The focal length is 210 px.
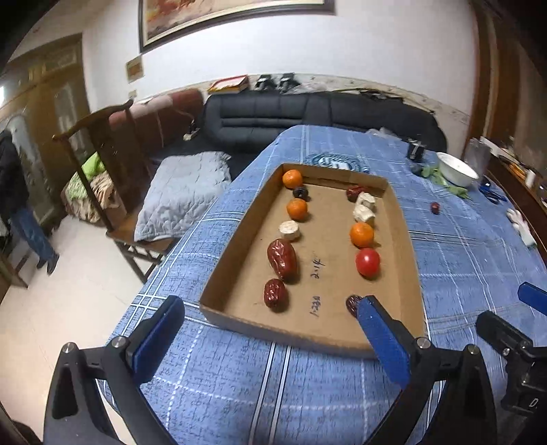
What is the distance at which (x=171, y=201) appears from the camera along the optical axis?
65.2 cm

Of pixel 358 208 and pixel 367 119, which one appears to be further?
pixel 367 119

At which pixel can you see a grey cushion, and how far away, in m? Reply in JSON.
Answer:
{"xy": [185, 192], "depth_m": 0.685}

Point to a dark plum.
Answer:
[300, 193]

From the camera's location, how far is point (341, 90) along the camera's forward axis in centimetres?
116.5

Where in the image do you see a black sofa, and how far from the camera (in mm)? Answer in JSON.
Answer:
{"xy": [308, 116], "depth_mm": 1192}

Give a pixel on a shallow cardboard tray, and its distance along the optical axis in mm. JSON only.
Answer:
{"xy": [232, 246], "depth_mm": 224}

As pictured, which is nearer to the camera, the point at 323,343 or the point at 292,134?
the point at 323,343

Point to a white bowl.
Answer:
(456,169)

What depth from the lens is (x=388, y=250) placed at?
0.813ft

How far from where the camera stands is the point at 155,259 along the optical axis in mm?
721

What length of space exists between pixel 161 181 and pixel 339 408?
0.89 m

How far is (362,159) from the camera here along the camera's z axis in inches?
18.46

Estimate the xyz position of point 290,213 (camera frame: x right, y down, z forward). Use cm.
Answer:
(2.8, -3.1, 28.2)

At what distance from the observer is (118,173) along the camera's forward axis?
0.71 meters

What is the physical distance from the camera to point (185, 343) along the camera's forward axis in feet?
0.54

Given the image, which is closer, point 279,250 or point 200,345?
point 200,345

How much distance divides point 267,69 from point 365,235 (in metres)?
1.61

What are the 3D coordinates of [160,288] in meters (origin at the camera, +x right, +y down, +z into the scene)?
(-0.122, 0.059, 0.207)

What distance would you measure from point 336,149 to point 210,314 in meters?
0.51

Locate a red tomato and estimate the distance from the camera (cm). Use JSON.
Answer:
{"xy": [368, 262], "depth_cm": 20.5}

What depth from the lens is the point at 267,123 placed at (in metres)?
1.27

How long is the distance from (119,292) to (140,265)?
0.28 m
